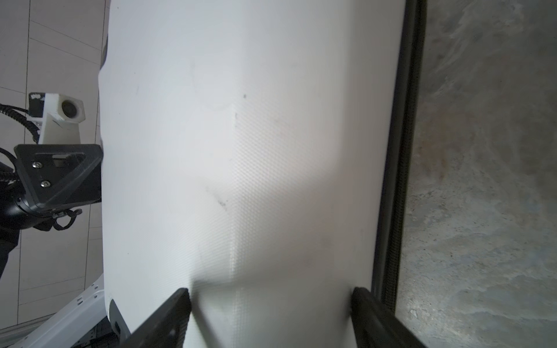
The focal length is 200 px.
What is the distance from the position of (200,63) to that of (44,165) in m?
0.266

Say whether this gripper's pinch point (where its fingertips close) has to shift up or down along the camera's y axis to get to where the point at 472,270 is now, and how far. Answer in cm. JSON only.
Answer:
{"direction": "down", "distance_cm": 2.6}

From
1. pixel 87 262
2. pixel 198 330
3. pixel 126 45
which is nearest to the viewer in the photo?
pixel 198 330

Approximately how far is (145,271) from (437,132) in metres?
0.293

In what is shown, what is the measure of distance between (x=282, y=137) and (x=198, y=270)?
0.220ft

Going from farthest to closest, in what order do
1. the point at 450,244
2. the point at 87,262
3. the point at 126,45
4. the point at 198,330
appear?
the point at 87,262, the point at 450,244, the point at 126,45, the point at 198,330

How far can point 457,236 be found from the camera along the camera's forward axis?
0.193m

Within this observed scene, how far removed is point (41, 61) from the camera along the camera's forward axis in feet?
1.628

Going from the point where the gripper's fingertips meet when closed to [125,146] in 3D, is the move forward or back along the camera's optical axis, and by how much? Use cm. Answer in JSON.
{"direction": "forward", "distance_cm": 6.8}

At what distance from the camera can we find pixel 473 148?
18.9 cm

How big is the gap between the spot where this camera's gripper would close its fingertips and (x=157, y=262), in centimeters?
7.4

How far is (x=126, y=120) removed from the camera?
0.158 m

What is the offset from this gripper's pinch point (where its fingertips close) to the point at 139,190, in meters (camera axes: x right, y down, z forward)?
(-0.094, -0.046, 0.044)

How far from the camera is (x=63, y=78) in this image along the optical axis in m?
0.530

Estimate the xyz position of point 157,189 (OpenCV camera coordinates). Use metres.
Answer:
(-0.066, 0.003, 0.114)

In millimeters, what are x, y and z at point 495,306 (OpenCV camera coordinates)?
(203, 103, 175)

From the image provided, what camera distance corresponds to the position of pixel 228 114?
6.6 cm

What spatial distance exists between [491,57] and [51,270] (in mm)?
1028

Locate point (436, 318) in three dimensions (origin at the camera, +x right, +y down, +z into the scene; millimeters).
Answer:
(171, 130, 200)

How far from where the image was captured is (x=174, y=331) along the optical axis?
0.255 feet

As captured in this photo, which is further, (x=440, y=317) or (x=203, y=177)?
(x=440, y=317)

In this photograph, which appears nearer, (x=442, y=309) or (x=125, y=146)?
(x=125, y=146)

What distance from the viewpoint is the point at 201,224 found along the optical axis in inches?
3.31

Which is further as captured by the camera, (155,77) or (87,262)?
(87,262)

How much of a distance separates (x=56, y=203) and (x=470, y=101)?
0.448 m

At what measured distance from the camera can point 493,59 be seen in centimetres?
18.3

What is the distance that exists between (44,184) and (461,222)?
1.444ft
